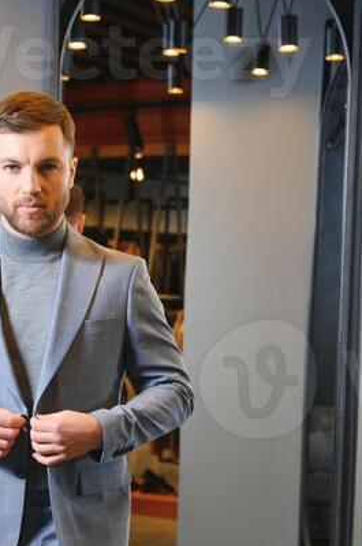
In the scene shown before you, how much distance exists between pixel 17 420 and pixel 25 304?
271 mm

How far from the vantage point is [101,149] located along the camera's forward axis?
2946 mm

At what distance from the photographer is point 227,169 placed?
3.00 metres

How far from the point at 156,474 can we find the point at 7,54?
116cm

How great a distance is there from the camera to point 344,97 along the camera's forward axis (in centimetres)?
301

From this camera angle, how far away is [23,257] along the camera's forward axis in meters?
2.11

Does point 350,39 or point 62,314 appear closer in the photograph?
point 62,314

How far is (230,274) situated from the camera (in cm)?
300

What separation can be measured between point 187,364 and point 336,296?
43cm

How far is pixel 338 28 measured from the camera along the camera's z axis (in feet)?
9.92

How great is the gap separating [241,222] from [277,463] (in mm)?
654

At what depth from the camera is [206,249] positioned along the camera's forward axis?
2.98m

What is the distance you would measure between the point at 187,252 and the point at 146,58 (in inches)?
20.1

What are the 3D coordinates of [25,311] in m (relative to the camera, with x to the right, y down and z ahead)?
(-0.29, 0.07, 2.08)

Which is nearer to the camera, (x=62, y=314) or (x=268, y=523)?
(x=62, y=314)

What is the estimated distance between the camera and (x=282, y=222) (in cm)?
302

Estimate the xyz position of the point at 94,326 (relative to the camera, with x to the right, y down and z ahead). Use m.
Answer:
(-0.16, 0.10, 2.05)

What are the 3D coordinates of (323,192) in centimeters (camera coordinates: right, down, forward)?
(38, -21, 301)

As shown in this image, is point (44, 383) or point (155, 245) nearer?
point (44, 383)

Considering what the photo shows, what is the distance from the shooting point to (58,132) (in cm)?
206

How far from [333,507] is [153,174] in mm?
1002
